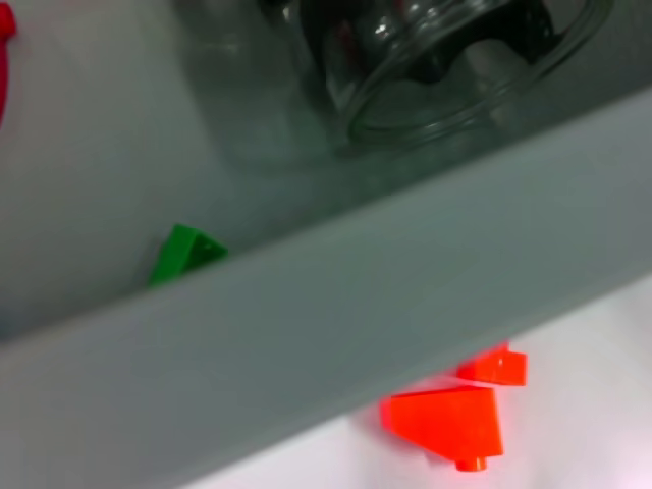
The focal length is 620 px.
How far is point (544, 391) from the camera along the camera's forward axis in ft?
0.639

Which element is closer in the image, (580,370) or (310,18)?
(310,18)

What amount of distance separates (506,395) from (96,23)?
17.2cm

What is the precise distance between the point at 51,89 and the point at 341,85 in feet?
0.307

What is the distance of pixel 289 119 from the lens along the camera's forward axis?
0.197 metres

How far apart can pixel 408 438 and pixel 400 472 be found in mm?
15

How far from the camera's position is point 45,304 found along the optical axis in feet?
0.591

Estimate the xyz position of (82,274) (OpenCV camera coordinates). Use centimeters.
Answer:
(-6.9, 0.8, 18.2)

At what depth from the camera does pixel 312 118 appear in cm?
19.8

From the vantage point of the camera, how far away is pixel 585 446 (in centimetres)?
19.3

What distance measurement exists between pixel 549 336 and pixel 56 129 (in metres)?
0.165

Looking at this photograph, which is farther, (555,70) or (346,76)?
(555,70)

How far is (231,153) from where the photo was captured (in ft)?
0.634

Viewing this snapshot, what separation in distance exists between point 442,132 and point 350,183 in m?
0.035

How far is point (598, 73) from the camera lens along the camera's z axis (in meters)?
0.211

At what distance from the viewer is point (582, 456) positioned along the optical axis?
19.2 centimetres

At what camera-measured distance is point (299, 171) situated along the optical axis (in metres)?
0.195

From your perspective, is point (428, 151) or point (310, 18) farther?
point (428, 151)

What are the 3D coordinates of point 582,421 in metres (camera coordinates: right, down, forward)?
(0.081, 0.054, 0.194)

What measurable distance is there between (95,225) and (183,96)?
0.159ft

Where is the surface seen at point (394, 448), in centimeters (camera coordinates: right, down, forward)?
(2.3, 6.0, 18.6)
